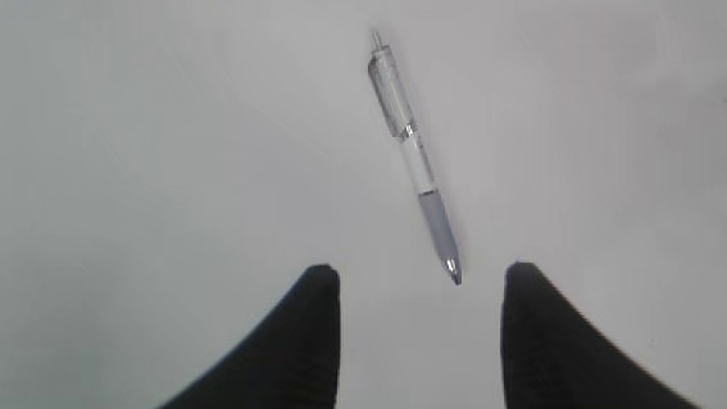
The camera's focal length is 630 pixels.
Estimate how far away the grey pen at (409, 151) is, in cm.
35.2
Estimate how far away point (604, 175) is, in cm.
36.9
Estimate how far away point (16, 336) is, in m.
0.326
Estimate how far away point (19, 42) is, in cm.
32.6
